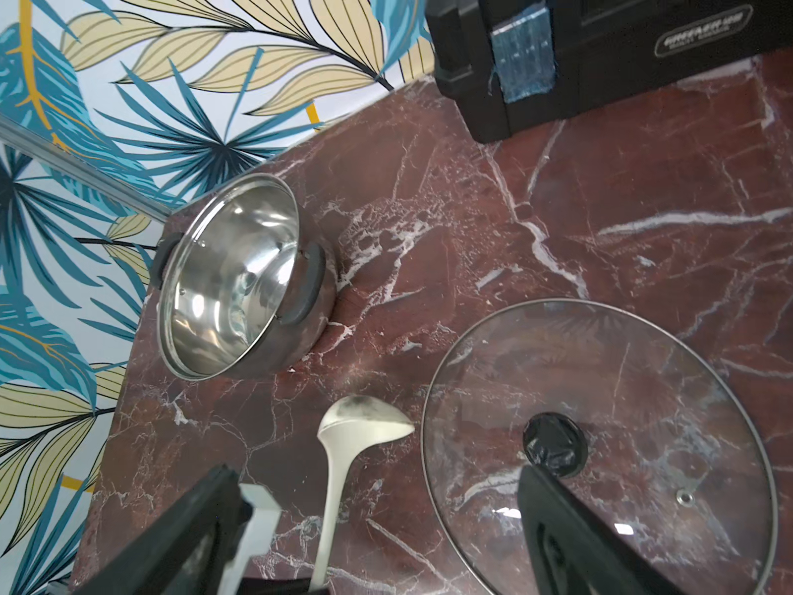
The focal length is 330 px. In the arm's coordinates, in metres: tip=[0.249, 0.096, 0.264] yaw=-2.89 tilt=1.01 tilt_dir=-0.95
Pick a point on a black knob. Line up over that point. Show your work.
Black knob: at (555, 443)
Spot straight below the gripper: (520, 472)
Gap right in the image ≈ 0.036 m
Gap up in the image ≈ 0.019 m
Image right, in the arm's axes = (cos(yaw), sin(yaw)) = (cos(-2.89), sin(-2.89)) = (-0.969, -0.249)
Image up, in the arm's axes = (-sin(yaw), cos(yaw)) = (0.249, -0.969)
Move = gap right × image right + gap up × image up = 0.036 × (-0.969, -0.249) + 0.019 × (0.249, -0.969) = (-0.030, -0.027) m
New position = tip + move = (0.249, 0.096) + (-0.030, -0.027) = (0.219, 0.069) m
Distance to move = √((-0.030)² + (-0.027)²) = 0.040 m
Lined up before the move (within 0.02 m)? 0.040 ≥ 0.02, so no
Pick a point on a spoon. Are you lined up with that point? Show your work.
Spoon: at (360, 422)
Spot straight below the gripper: (520, 472)
Gap right in the image ≈ -0.106 m
Gap up in the image ≈ 0.033 m
Image right, in the arm's axes = (cos(yaw), sin(yaw)) = (cos(-2.89), sin(-2.89)) = (-0.969, -0.249)
Image up, in the arm's axes = (-sin(yaw), cos(yaw)) = (0.249, -0.969)
Move = gap right × image right + gap up × image up = -0.106 × (-0.969, -0.249) + 0.033 × (0.249, -0.969) = (0.111, -0.006) m
New position = tip + move = (0.249, 0.096) + (0.111, -0.006) = (0.360, 0.090) m
Distance to move = √(0.111² + (-0.006)²) = 0.111 m
Lined up (within 0.02 m)? 0.111 ≥ 0.02, so no
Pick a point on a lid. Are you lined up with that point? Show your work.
Lid: at (565, 385)
Spot straight below the gripper: (520, 472)
Gap right in the image ≈ 0.049 m
Gap up in the image ≈ 0.065 m
Image right, in the arm's axes = (cos(yaw), sin(yaw)) = (cos(-2.89), sin(-2.89)) = (-0.969, -0.249)
Image up, in the arm's axes = (-sin(yaw), cos(yaw)) = (0.249, -0.969)
Move = gap right × image right + gap up × image up = 0.049 × (-0.969, -0.249) + 0.065 × (0.249, -0.969) = (-0.031, -0.075) m
New position = tip + move = (0.249, 0.096) + (-0.031, -0.075) = (0.218, 0.021) m
Distance to move = √((-0.031)² + (-0.075)²) = 0.081 m
Lined up (within 0.02 m)? 0.081 ≥ 0.02, so no
